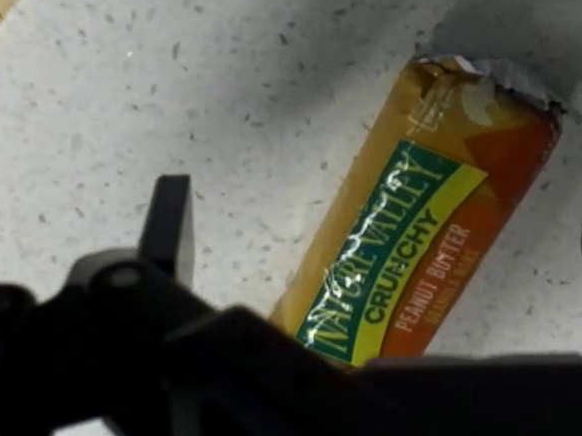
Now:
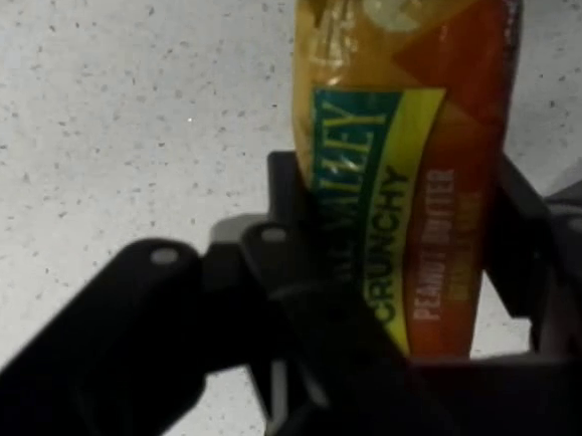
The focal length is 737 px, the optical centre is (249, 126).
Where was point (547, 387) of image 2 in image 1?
on the gripper
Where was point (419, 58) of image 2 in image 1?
moved
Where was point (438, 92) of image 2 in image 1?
moved
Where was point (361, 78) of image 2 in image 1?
moved
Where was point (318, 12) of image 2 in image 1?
moved
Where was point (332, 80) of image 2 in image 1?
moved
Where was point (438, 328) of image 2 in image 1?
moved
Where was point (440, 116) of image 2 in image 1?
moved
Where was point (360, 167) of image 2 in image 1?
moved
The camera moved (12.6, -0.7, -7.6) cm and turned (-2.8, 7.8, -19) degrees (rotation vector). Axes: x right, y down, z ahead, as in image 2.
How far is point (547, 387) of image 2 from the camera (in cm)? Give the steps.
Same point in image 1: it moves with the camera, so can't triangulate
Depth by eye ≈ 9.4 cm
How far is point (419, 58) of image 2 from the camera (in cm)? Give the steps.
Same point in image 1: it moved, so can't triangulate
Depth by eye ≈ 13.0 cm
